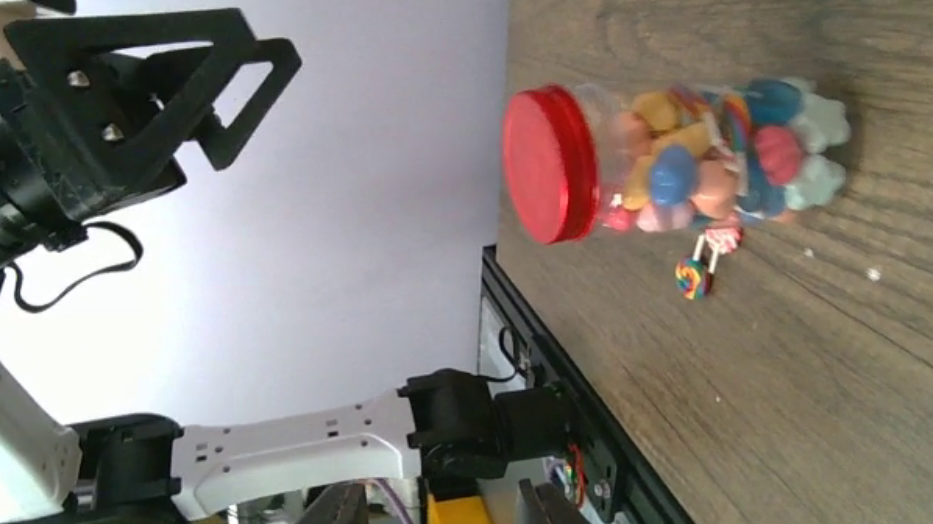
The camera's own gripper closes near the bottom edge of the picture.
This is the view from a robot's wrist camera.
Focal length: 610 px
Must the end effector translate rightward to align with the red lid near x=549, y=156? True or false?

True

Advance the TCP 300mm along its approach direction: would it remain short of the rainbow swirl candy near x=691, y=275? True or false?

False

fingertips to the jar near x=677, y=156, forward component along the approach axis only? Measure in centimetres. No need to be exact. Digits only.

16

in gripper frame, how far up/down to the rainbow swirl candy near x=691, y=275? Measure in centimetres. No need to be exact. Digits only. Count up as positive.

-7

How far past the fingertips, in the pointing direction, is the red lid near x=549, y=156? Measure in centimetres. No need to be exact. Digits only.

16

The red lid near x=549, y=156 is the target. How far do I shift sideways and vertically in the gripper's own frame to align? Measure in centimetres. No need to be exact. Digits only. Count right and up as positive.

[4, 2]

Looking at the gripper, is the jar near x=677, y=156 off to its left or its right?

right

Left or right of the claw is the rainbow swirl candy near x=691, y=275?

right

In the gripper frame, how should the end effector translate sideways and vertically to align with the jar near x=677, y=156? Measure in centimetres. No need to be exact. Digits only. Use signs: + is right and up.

[9, 2]

